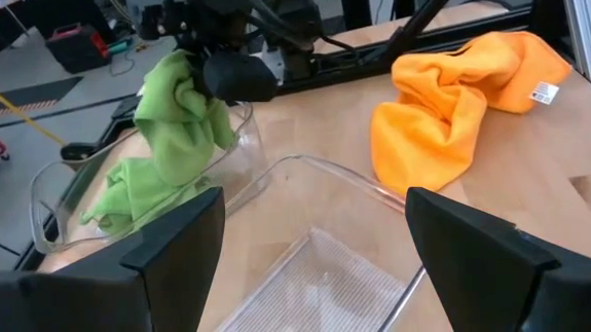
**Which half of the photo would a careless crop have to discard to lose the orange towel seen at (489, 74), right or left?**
right

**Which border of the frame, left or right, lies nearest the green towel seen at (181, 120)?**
left

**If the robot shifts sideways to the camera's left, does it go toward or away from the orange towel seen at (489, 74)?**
away from

